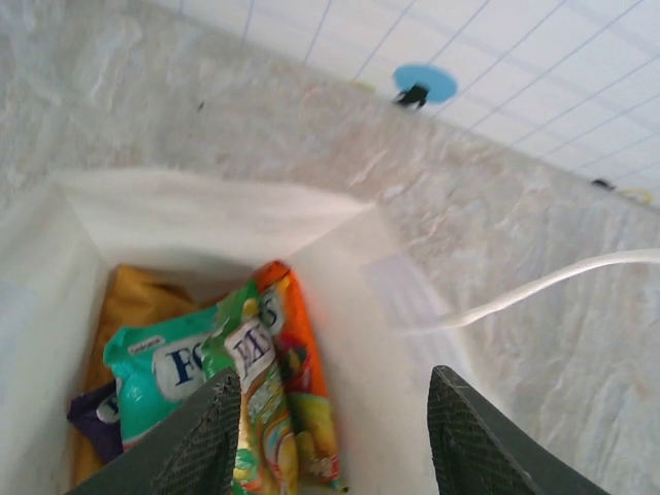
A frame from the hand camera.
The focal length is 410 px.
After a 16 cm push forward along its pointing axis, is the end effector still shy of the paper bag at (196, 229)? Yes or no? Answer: No.
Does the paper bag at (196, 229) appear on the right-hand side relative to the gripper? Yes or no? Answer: No.
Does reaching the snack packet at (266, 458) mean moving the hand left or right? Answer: left
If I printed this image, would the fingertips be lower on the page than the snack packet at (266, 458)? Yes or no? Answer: No.
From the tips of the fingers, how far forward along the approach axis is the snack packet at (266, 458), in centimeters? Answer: 6.7
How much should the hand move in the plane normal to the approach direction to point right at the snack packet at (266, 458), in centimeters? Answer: 3.4 left, then 12.2 down
